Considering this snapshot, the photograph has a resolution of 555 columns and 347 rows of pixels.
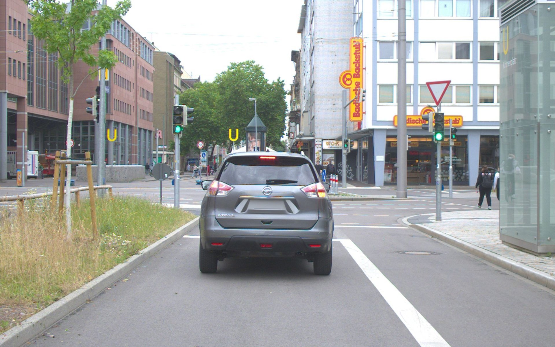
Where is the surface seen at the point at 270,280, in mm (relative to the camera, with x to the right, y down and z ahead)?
(-65, 1472, 13292)

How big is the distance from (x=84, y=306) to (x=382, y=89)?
55640mm

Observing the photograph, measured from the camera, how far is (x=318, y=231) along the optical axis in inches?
493

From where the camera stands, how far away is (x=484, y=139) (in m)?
65.0

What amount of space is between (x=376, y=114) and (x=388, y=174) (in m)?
3.98

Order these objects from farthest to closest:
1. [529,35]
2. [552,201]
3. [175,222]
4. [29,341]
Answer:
[175,222] > [529,35] > [552,201] > [29,341]

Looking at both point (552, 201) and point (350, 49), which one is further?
point (350, 49)

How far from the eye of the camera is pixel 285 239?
1244cm

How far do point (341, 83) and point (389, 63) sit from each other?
573 inches

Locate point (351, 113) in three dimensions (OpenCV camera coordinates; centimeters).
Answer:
(493, -362, 6421)

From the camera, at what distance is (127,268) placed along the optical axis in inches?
526

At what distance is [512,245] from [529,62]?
350cm

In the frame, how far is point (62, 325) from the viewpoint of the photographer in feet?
30.2

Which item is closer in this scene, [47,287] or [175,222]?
[47,287]

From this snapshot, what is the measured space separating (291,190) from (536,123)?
19.0 ft

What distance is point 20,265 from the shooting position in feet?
36.9

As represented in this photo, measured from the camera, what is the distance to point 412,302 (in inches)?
446

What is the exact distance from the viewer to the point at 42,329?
853 centimetres

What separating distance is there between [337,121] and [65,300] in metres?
69.3

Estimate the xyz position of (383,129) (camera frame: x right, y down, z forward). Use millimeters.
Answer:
(7074, -2633, 64878)

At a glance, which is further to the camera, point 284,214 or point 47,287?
point 284,214

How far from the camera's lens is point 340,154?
261ft

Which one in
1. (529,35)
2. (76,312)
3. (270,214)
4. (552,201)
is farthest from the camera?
(529,35)
